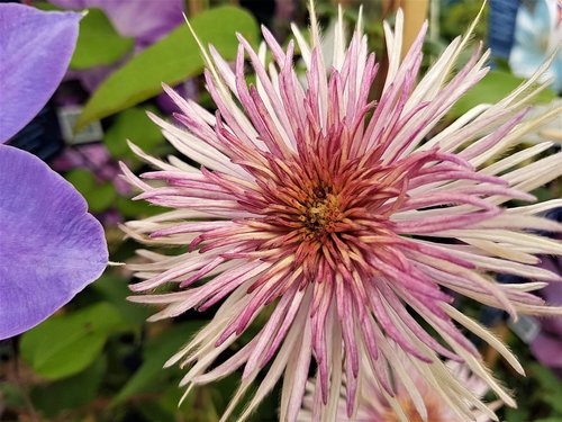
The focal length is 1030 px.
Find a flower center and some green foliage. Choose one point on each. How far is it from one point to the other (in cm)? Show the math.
Flower center: pixel (320, 213), depth ≈ 30.7 cm
Green foliage: pixel (169, 62), depth ≈ 37.0 cm
Gap across the image ≈ 7.5 cm
Depth gap = 37.0 − 30.7 = 6.3 cm
Straight-line distance = √(gap across the image² + depth gap²) = √(7.5² + 6.3²) = 9.8 cm
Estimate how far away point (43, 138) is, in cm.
41.7
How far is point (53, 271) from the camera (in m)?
0.28
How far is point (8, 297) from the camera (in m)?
0.28
